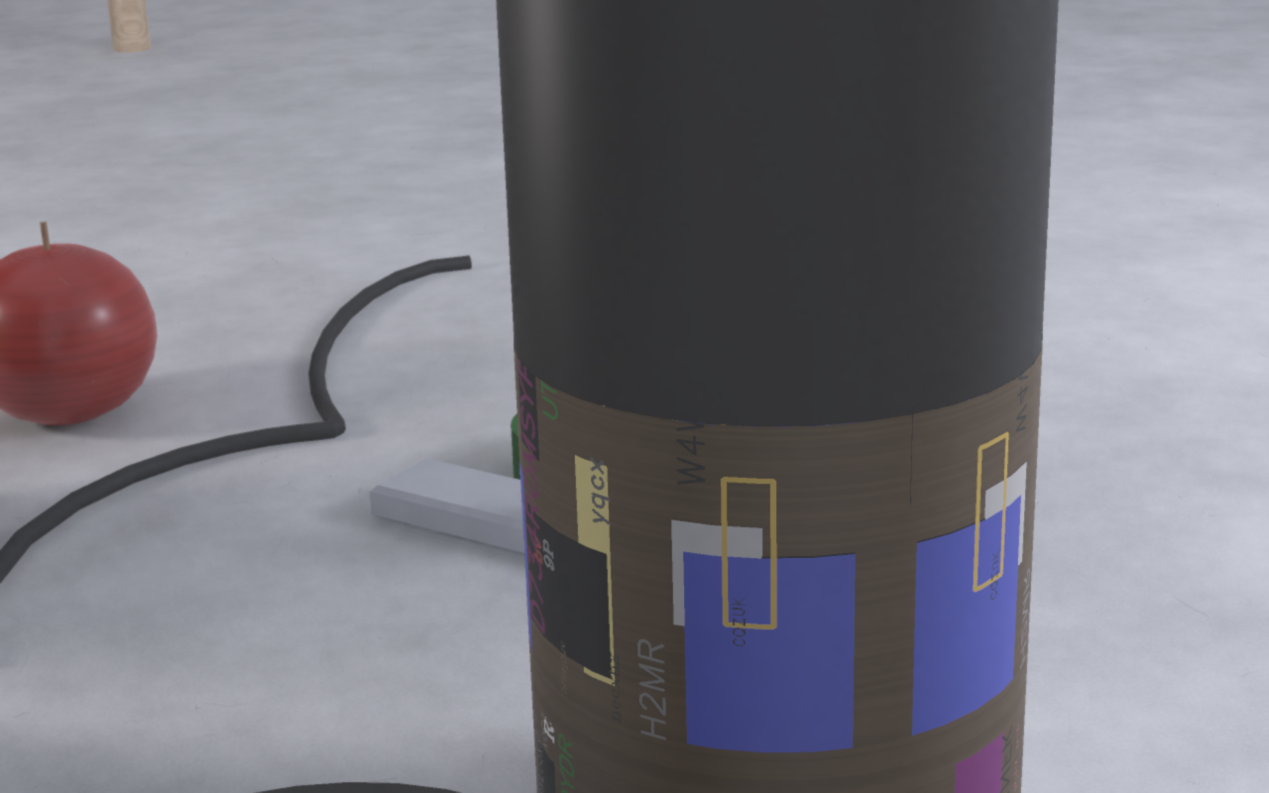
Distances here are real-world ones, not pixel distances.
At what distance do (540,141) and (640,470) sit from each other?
0.170ft

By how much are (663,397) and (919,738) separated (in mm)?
71

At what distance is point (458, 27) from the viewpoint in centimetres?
152.0

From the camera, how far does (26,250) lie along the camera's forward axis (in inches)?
28.27

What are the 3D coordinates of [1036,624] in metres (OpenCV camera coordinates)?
(0.115, 0.065, 0.558)

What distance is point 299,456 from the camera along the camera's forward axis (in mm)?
694

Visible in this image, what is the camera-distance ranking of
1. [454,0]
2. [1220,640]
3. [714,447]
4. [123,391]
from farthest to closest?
[454,0] → [123,391] → [1220,640] → [714,447]

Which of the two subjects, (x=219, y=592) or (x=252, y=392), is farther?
(x=252, y=392)

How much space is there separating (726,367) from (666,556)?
0.109 ft

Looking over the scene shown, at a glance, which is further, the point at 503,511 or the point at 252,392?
the point at 252,392

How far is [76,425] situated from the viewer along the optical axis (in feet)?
2.39

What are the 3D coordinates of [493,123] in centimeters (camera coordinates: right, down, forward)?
(-8.7, -16.7, 119.4)

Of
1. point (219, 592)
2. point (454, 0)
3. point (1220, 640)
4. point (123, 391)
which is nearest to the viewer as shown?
point (1220, 640)

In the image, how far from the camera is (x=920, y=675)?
0.31m

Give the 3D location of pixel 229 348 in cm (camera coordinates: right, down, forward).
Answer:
(-16.8, -2.0, 80.8)

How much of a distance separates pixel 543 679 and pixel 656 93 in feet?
0.36

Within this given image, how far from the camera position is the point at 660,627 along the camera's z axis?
304 mm

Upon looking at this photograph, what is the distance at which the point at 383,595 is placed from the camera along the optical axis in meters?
0.59

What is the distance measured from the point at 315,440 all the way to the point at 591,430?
422mm

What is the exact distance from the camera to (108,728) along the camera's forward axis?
1.700ft

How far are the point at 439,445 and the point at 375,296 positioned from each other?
17.8cm

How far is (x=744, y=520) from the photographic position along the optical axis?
0.960 ft

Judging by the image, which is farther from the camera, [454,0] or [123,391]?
[454,0]
